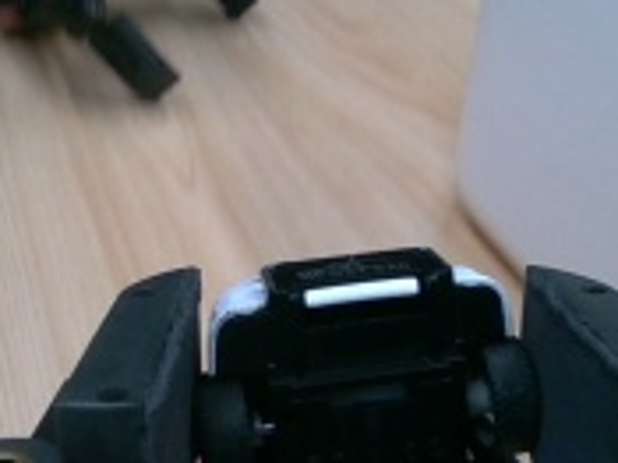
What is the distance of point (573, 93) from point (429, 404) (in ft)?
0.505

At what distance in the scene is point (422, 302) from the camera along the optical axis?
94 mm

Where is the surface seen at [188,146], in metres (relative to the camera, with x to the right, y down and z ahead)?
(-0.053, -0.037, 0.341)

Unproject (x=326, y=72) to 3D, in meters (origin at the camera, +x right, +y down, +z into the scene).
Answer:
(0.009, -0.081, 0.396)

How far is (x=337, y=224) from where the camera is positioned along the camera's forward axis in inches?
12.04

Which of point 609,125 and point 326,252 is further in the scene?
point 326,252

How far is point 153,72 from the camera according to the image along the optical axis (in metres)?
0.347

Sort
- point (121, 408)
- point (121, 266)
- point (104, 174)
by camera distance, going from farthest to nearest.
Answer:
point (104, 174), point (121, 266), point (121, 408)

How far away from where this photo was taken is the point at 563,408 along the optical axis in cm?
8.7

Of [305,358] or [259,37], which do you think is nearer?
[305,358]

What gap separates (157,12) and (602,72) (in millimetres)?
293

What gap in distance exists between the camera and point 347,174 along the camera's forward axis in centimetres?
33.2

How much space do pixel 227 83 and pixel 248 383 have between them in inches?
12.07

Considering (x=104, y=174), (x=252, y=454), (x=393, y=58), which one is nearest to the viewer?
(x=252, y=454)

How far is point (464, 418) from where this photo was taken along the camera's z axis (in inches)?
3.67

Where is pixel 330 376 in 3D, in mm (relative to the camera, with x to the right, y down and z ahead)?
(3, 18, 92)

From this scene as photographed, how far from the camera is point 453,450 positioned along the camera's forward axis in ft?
0.305

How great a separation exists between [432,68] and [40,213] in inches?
8.35

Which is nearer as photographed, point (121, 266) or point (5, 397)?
point (5, 397)

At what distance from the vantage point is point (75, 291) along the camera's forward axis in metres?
0.270

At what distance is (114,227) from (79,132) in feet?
0.229

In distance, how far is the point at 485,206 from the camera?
28.6cm

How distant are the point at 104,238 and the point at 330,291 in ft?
0.706
